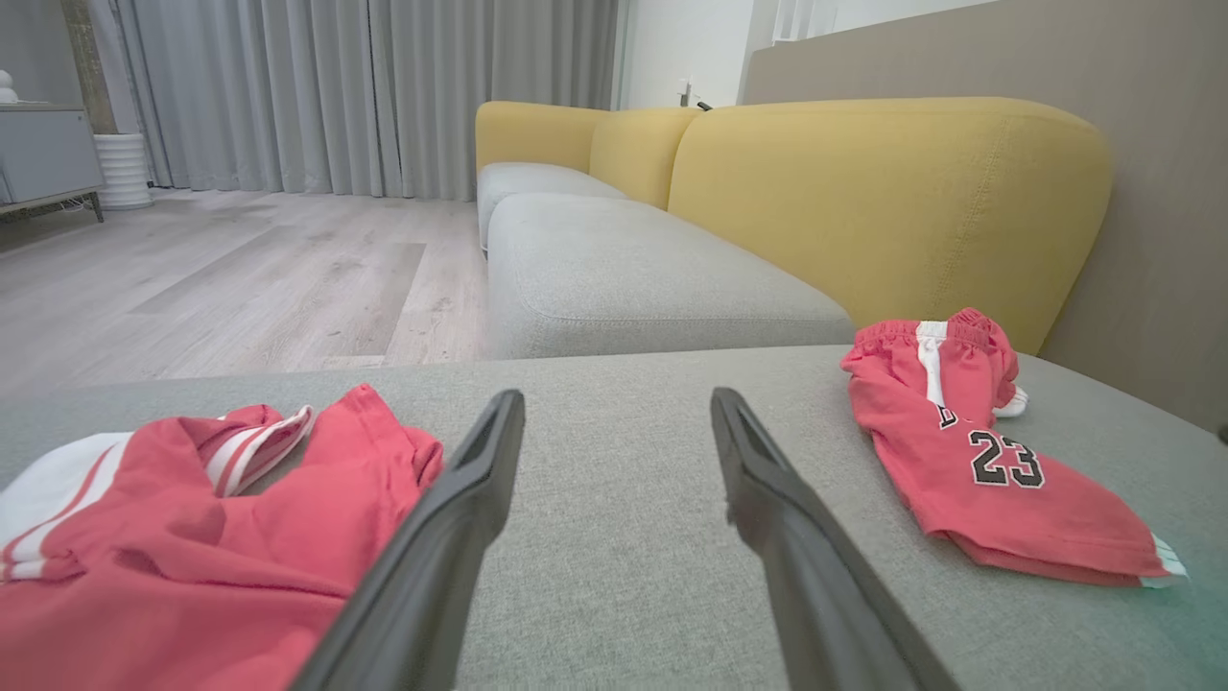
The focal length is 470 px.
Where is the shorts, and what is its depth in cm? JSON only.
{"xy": [969, 462], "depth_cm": 25.2}
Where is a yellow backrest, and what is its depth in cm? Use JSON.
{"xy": [892, 202], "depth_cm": 74.3}
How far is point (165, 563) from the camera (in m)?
0.125
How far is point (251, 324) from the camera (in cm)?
121.8
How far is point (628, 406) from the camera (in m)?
0.336
